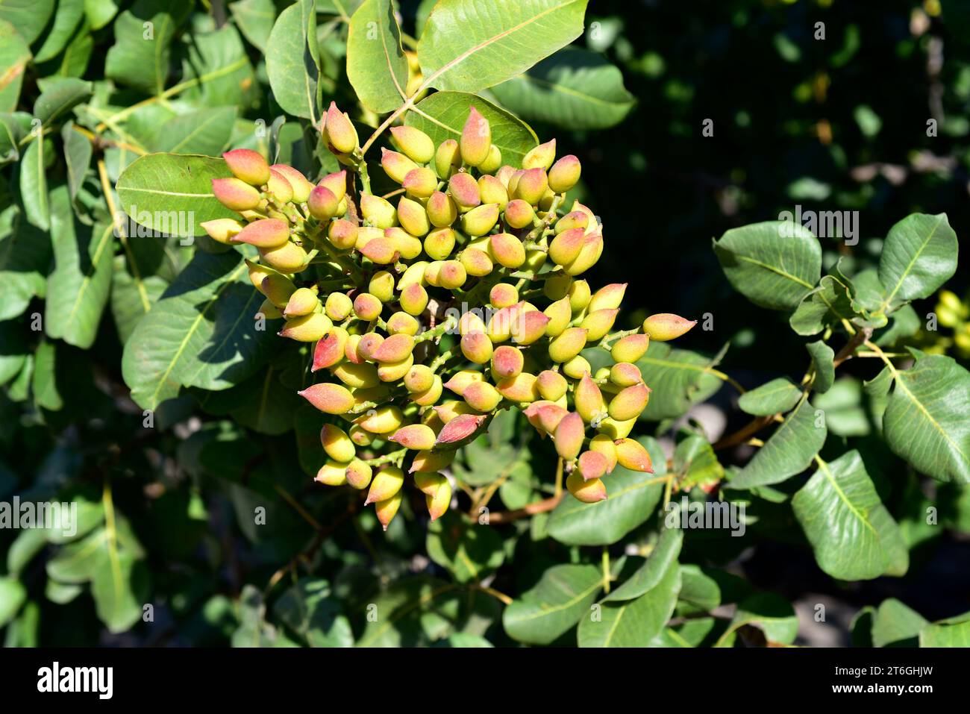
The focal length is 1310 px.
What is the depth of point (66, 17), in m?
0.608
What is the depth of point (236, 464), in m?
0.671
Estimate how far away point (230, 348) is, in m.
0.527
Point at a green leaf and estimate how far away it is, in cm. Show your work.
Pixel: (77, 274)
Edge pixels: (65, 186), (77, 346)
Size in the image = √((77 − 65)² + (346 − 186)²) = 160 px
Actual size ≈ 7.3 cm
Distance from the camera = focal length × actual size / size in the image = 1310 × 7.3 / 160 = 59.8 cm
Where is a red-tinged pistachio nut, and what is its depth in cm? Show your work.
Pixel: (475, 139)
Edge pixels: (474, 165), (476, 110)
Size in the image = √((476 − 474)² + (165 − 110)²) = 55 px
Actual size ≈ 2.0 cm
Distance from the camera = focal length × actual size / size in the image = 1310 × 2.0 / 55 = 47.6 cm
